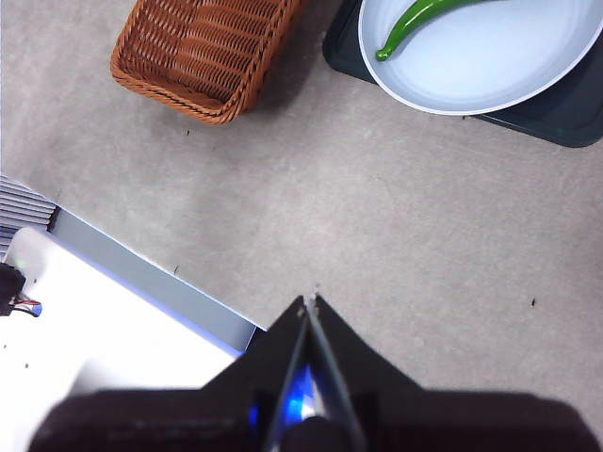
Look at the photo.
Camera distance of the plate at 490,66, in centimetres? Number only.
37.2

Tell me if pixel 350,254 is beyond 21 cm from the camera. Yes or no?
yes

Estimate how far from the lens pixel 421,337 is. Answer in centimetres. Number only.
35.9

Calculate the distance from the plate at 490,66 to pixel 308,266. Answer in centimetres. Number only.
24.2

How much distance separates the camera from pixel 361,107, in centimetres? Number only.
41.8

